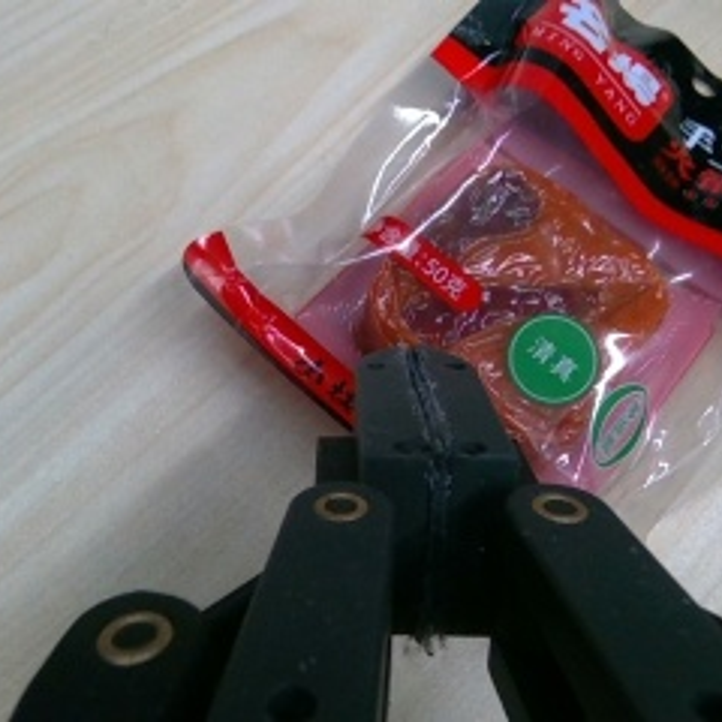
straight-line distance the round green sticker near (552, 356) to the packet near (576, 224) (m)	0.034
the round green sticker near (552, 356) - width (m)	0.017
